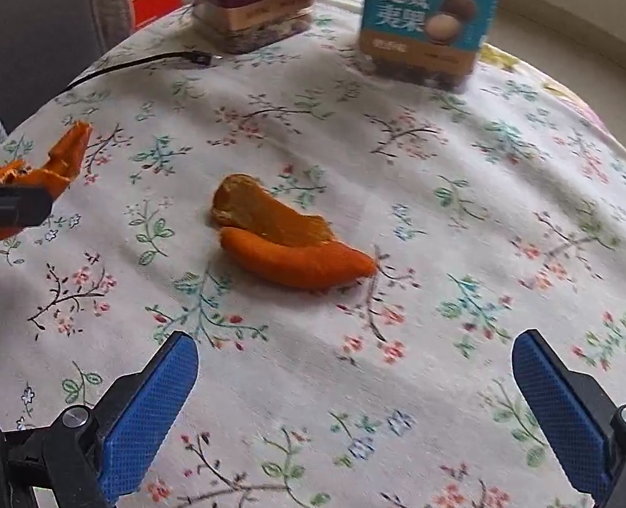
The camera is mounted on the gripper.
Is the point at (591, 413) nearer than 10 centimetres to the camera or not? yes
Looking at this photo, what's the depth of the point at (138, 160) in cm? Its depth is about 22.6 centimetres.
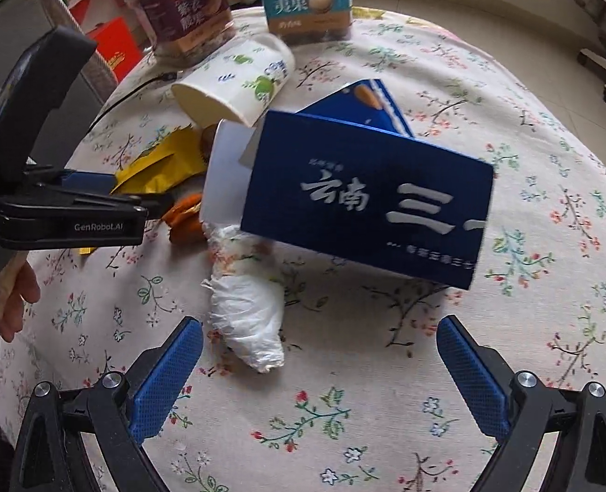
Is the point at (349, 316) nearer than 40 centimetres to the camera or not? yes
Looking at this photo, what's the depth of the point at (299, 362) in cm? Its depth is about 14.4 centimetres.
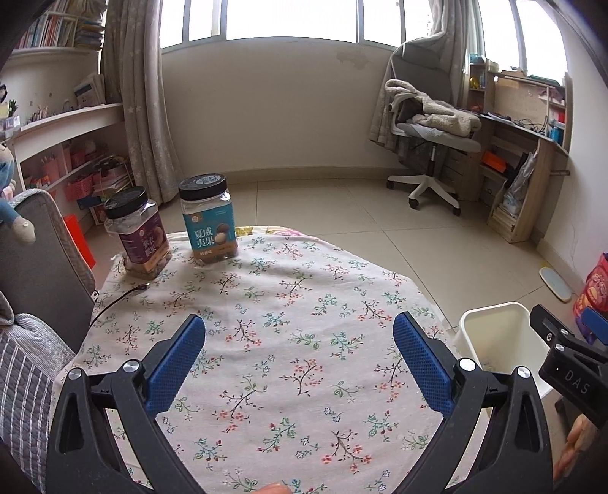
Is the point at (218, 157) nearer than 86 centimetres to the camera or not? no
Looking at this photo, what's the depth of the point at (330, 189) in cm? Its depth is about 150.8 centimetres.
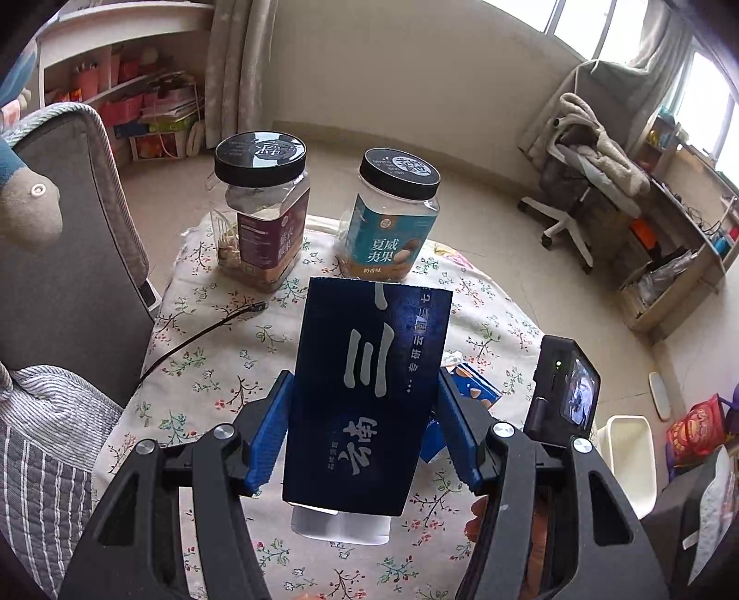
Is the point at (495, 284) nearer than 24 centimetres to the camera or not? no
Looking at this photo, what's the depth of the point at (559, 345) in cm? Its depth is about 16.8 centimetres.
